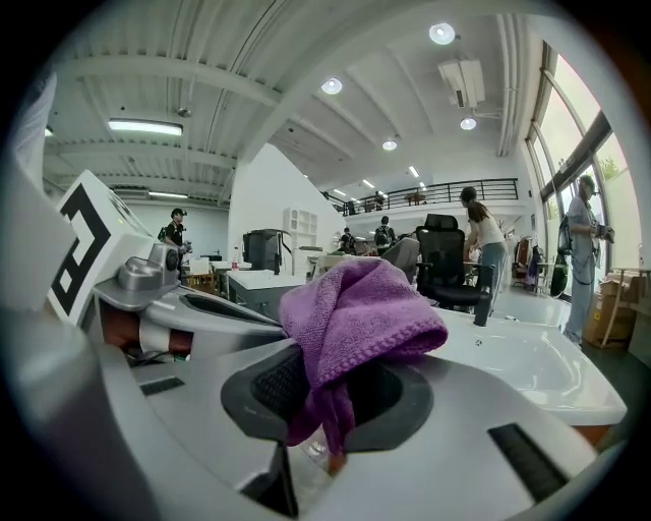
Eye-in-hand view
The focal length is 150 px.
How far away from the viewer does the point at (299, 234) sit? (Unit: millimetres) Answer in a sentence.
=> The point at (299, 234) has a depth from the camera of 4066mm.
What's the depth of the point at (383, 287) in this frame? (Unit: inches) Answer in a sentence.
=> From the viewpoint of this photo, the point at (383, 287) is 3.9in away.
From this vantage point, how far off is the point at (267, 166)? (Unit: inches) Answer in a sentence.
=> Along the camera's viewing axis, the point at (267, 166) is 121.4in out.
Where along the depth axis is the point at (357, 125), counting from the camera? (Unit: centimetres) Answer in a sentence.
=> The point at (357, 125) has a depth from the camera of 396.0cm.
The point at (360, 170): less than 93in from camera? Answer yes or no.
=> no
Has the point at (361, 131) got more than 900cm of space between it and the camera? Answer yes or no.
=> no
